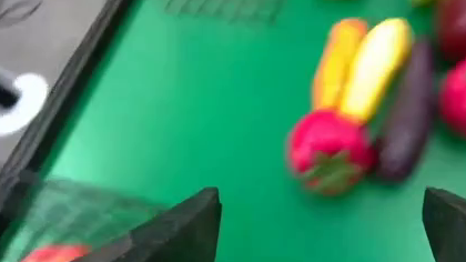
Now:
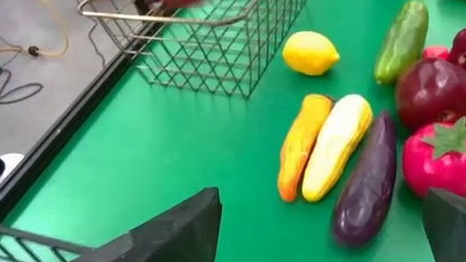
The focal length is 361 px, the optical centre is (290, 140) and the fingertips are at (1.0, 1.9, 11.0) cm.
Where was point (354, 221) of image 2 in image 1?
[390, 158]
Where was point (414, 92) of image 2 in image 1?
[458, 18]
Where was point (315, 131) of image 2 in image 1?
[350, 61]
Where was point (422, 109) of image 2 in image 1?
out of view
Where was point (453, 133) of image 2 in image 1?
out of view
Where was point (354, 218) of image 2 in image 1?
[391, 155]
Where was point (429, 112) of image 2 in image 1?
out of view
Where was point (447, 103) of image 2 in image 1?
out of view
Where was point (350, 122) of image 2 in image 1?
[387, 52]
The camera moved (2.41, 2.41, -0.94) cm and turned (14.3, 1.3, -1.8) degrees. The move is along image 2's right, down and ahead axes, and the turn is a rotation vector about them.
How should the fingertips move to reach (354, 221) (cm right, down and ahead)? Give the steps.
Same point in image 1: (390, 158)
Lens distortion: small
Corrected for the turn = (390, 158) rotated by (-14.3, -1.3, 1.8) degrees = (383, 254)
Parallax in y = 254 - 221 = 33 px
Pixels from centre = 254 - 140 = 114 px
Depth = (focal length * move down - pixels from centre * move ahead) / parallax = (361 * 2.41 - 114 * (-0.94)) / 33 = (870.01 - (-107.16)) / 33 = 977.17 / 33 = 29.6 cm
Right of the camera = (x - centre x) * depth / focal length = (354 - 290) * 29.6 / 361 = 5.2 cm
Down from the camera = (y - centre y) * depth / focal length = (221 - 140) * 29.6 / 361 = 6.6 cm
From the fingertips = (right, down, depth) - fingertips = (5.2, 6.6, 29.6) - (1.0, 1.9, 11.0) = (4.2, 4.7, 18.6) cm
Between the fingers? no
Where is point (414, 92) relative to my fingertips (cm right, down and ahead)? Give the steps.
Same point in image 1: (458, 18)
Lens distortion: small
Corrected for the turn = (458, 18) rotated by (-14.3, -1.3, 1.8) degrees = (443, 118)
Parallax in x = 443 - 414 = 29 px
Pixels from centre = 443 - 290 = 153 px
Depth = (focal length * move right - pixels from centre * move ahead) / parallax = (361 * 2.41 - 153 * (-0.94)) / 29 = (870.01 - (-143.82)) / 29 = 1013.83 / 29 = 35.0 cm
Right of the camera = (x - centre x) * depth / focal length = (414 - 290) * 35.0 / 361 = 12.0 cm
Down from the camera = (y - centre y) * depth / focal length = (92 - 140) * 35.0 / 361 = -4.7 cm
From the fingertips = (right, down, depth) - fingertips = (12.0, -4.7, 35.0) - (1.0, 1.9, 11.0) = (11.0, -6.6, 24.0) cm
Between the fingers? no
